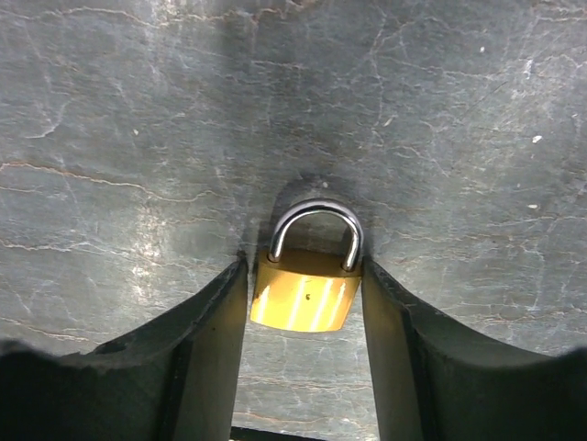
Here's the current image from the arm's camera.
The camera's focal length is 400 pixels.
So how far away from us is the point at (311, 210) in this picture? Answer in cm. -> approximately 12.9cm
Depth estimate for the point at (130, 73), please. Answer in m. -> approximately 0.106m
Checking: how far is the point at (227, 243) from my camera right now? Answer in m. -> approximately 0.143m
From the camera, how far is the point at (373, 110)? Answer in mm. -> approximately 110mm
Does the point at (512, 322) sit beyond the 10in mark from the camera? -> no
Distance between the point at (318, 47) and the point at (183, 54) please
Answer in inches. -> approximately 1.3in
